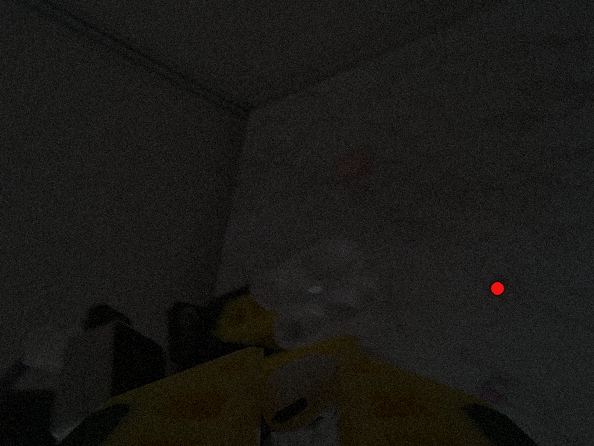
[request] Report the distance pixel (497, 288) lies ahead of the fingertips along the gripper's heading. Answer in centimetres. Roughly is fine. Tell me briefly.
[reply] Around 26 cm to go.
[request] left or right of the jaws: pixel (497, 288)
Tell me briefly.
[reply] Should be right.
